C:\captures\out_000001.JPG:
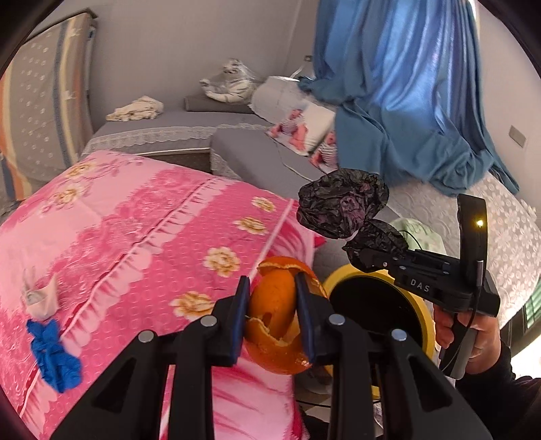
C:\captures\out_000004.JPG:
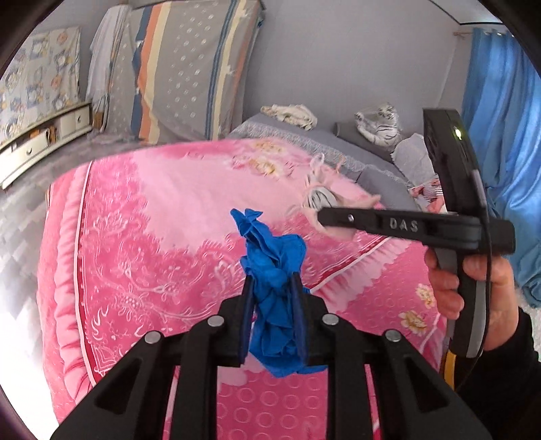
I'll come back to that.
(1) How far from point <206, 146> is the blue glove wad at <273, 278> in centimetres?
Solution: ~50.5 cm
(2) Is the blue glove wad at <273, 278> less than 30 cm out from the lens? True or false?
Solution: true
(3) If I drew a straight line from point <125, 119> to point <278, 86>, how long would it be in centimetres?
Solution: ~176.1 cm
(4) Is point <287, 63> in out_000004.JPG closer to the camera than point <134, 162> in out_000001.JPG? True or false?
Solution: false
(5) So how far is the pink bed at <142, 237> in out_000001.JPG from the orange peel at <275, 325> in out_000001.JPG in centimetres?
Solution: ~29.4 cm
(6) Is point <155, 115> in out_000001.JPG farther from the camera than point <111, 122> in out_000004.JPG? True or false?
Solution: false
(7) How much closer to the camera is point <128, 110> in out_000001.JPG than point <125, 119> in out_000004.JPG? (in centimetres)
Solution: 43.6 cm
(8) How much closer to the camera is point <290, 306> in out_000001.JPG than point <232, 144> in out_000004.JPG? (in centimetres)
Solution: 46.9 cm
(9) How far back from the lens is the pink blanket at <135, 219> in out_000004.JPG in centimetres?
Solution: ~26.1 cm
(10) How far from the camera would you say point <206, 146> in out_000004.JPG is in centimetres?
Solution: ~51.6 cm
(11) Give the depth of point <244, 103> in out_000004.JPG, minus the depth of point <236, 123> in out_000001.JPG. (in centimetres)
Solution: 52.2 cm
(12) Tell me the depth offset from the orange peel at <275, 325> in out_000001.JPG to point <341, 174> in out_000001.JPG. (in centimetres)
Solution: ~15.2 cm
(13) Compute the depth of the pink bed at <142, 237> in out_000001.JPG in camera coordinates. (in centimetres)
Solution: ~29.3 cm
